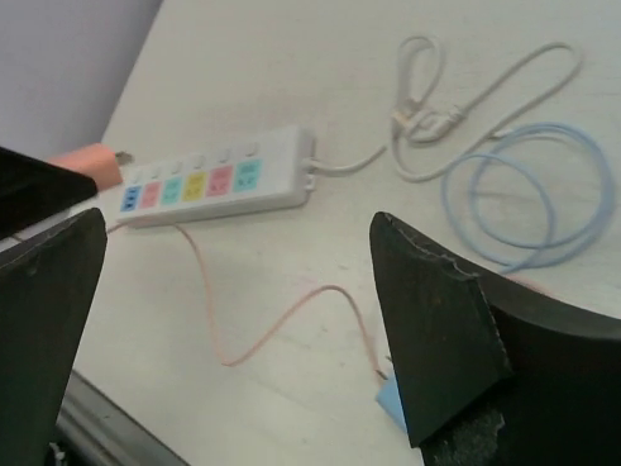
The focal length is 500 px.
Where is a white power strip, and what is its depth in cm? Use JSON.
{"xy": [254, 174], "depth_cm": 51.1}
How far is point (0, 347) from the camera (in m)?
0.091
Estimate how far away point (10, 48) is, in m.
0.797
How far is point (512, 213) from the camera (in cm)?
35.5
